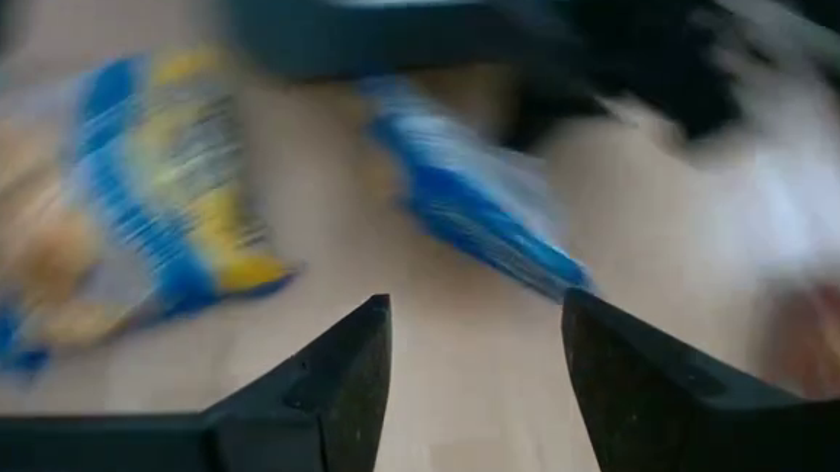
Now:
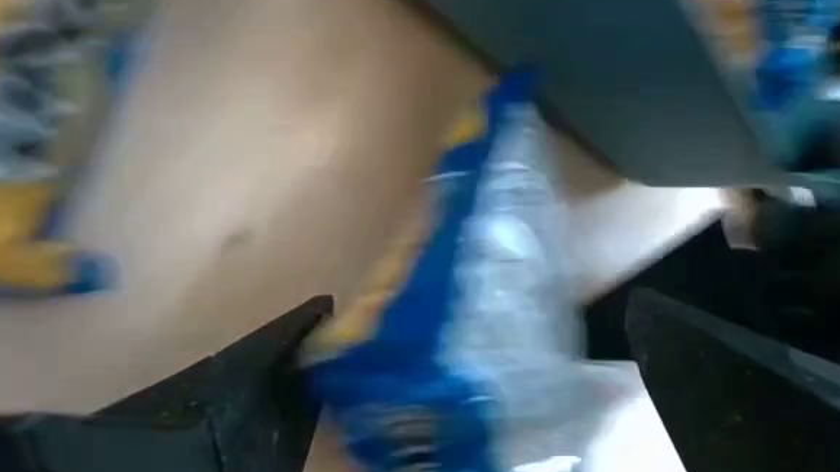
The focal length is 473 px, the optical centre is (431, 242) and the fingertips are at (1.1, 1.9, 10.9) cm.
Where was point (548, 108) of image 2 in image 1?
[397, 69]
